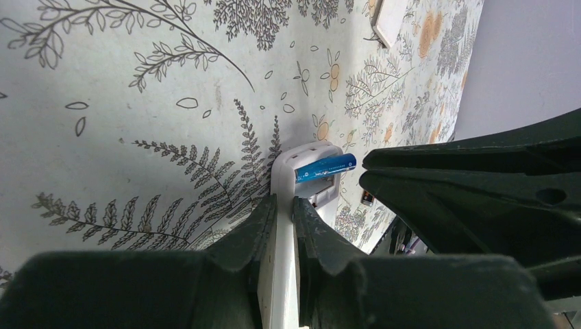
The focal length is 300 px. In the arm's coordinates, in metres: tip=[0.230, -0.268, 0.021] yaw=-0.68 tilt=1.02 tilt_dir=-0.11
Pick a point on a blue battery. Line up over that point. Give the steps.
Blue battery: at (329, 166)
Where the gripper would land: (287, 204)
Error right in the picture ~ 0.028 m
Error up in the picture ~ 0.013 m
Picture right, in the arm's axes = (cos(yaw), sin(yaw)) = (cos(-0.68), sin(-0.68)) = (0.778, -0.629)
Picture up, in the arm's axes = (-sin(yaw), cos(yaw)) = (0.629, 0.778)
Move = error right * picture right + error up * picture up = 0.028 * (0.778, -0.629) + 0.013 * (0.629, 0.778) = (0.030, -0.007) m
Goal = tip + move = (0.230, -0.268) + (0.030, -0.007) = (0.260, -0.275) m
Distance to move = sqrt(0.030**2 + (-0.007)**2) = 0.031 m
Already lined up (within 0.02 m)? 0.031 >= 0.02, so no
